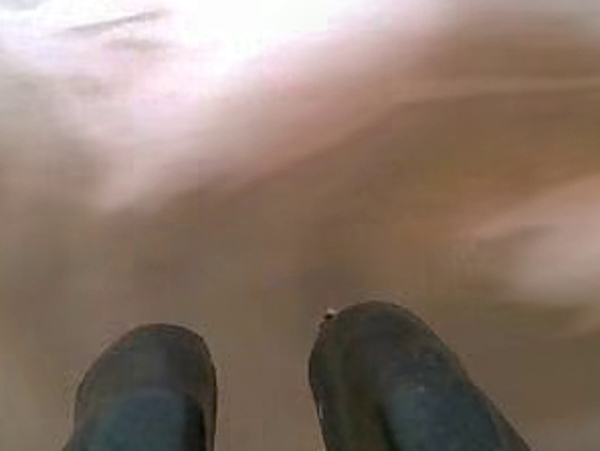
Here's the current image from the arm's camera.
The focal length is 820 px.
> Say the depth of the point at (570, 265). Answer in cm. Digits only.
12.4
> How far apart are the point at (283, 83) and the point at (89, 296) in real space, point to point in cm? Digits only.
4.4
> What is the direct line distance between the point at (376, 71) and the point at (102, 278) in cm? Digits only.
5.0
